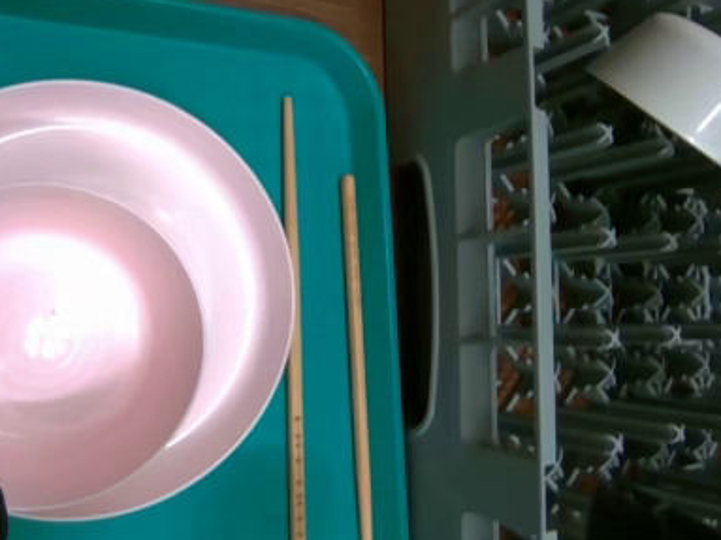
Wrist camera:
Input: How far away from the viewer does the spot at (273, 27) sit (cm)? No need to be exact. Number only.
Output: 31
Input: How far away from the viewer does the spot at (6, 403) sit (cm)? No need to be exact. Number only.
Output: 24
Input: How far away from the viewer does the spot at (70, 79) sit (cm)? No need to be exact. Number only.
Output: 25
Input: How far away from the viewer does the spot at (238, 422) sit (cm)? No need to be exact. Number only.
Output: 28
